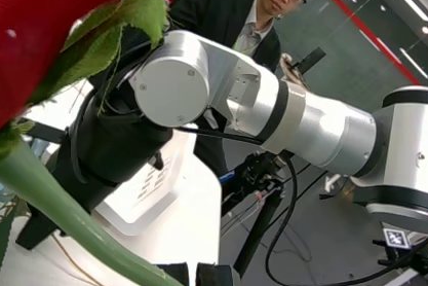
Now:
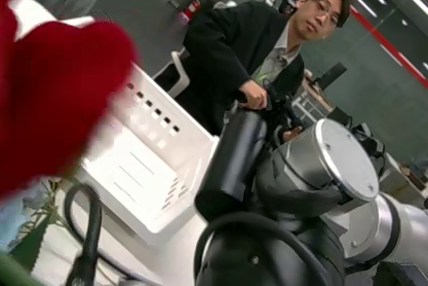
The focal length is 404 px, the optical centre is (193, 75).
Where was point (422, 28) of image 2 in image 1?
[400, 14]
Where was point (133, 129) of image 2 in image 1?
hidden
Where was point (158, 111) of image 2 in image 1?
hidden
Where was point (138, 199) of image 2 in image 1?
hidden
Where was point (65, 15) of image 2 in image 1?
out of view
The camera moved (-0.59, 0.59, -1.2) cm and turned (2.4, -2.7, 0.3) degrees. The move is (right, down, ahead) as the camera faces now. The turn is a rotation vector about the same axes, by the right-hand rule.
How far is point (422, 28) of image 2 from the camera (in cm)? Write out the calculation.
Same point in image 1: (400, 14)
Lens distortion: small
Without the rotation = (400, 14) rotated by (-2.4, 2.7, -0.3) degrees = (423, 29)
Disparity in x = 423 − 422 = 1 px, too small to triangulate
Depth ≈ 501.9 cm
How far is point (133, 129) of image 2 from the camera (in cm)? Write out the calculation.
Same point in image 1: hidden, so can't triangulate
Depth ≈ 82.2 cm
